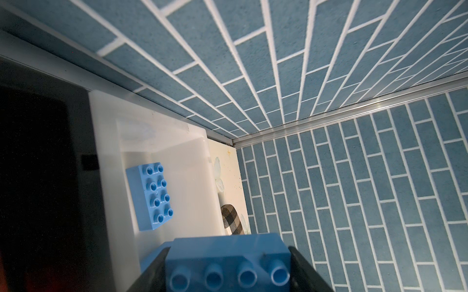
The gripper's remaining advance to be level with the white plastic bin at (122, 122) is 3 centimeters.
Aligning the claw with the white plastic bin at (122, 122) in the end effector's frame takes 6 centimeters to the left and 6 centimeters up.
